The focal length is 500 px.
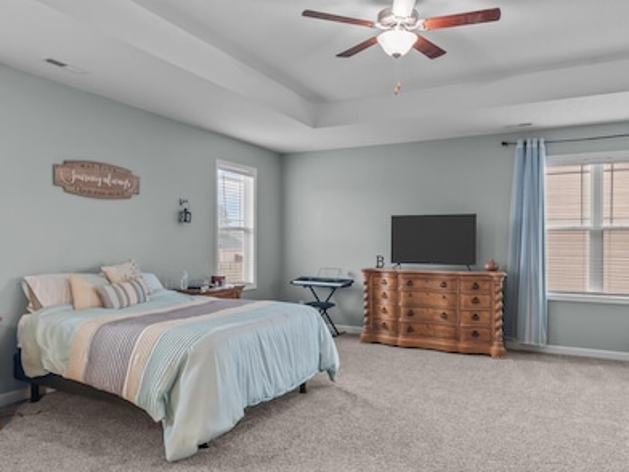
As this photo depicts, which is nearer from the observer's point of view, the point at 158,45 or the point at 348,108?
the point at 158,45

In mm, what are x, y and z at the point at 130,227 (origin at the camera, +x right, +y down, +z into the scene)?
(-1791, -86, 4907)

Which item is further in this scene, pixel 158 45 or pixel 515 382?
pixel 515 382

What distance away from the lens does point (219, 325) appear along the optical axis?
128 inches

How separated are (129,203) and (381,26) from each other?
9.93 ft

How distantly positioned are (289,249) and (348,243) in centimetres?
95

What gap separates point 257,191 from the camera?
676 centimetres

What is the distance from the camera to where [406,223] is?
6130mm

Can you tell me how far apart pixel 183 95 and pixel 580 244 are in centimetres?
444

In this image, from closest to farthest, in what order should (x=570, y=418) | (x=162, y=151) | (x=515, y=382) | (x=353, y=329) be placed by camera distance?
(x=570, y=418)
(x=515, y=382)
(x=162, y=151)
(x=353, y=329)

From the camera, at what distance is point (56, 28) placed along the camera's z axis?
311cm

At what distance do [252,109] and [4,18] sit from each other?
2231 mm

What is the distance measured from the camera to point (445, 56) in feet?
13.9

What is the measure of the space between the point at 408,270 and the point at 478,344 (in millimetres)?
1135

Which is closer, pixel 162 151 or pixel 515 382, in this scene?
pixel 515 382

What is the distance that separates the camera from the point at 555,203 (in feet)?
18.4

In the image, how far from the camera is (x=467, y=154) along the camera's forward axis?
6.02 metres

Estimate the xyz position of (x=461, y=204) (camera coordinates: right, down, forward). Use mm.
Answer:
(1782, -380, 6047)

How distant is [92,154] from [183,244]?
1.41m

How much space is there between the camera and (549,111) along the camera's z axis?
15.7 ft

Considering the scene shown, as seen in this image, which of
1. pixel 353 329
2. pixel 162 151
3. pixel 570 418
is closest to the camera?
pixel 570 418

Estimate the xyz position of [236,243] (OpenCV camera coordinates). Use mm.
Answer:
(-1005, 93, 6487)

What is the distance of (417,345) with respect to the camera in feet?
18.9
